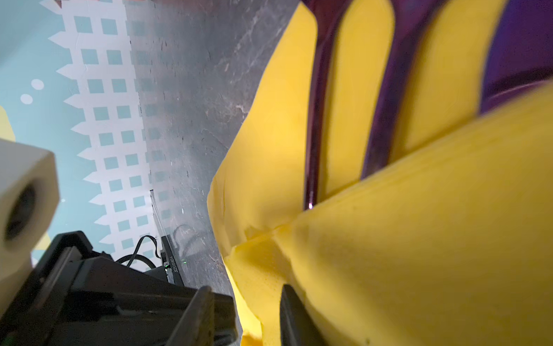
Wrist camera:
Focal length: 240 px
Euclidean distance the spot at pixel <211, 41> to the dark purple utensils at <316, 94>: 9.0cm
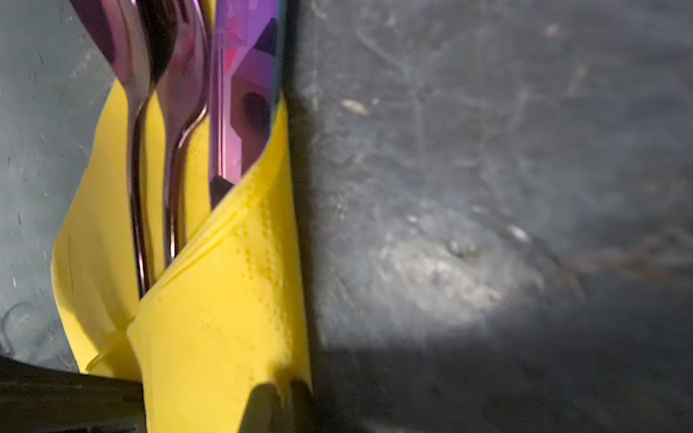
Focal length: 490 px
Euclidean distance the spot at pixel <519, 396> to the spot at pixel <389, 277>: 2.2cm
